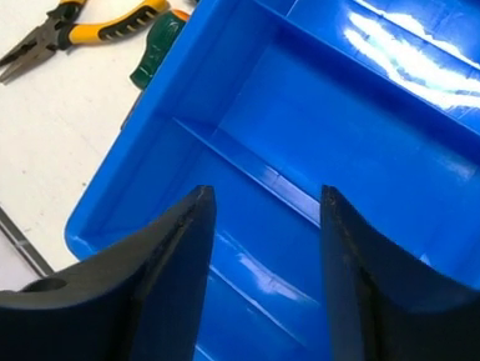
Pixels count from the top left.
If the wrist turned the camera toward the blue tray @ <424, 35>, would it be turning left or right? right
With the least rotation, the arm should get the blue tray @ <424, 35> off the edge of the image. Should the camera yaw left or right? left
